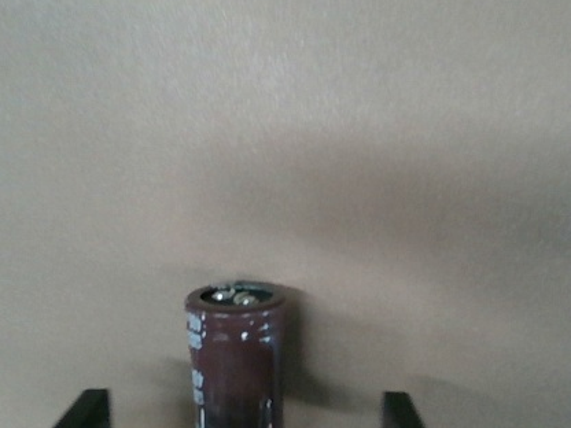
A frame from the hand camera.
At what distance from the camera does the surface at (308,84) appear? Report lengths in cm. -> Its depth is about 15.7 cm.
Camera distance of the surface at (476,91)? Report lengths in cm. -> The camera is 14.9 cm from the surface at (476,91).
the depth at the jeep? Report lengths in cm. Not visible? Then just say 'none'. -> none
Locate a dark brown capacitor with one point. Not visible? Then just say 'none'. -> (239,393)
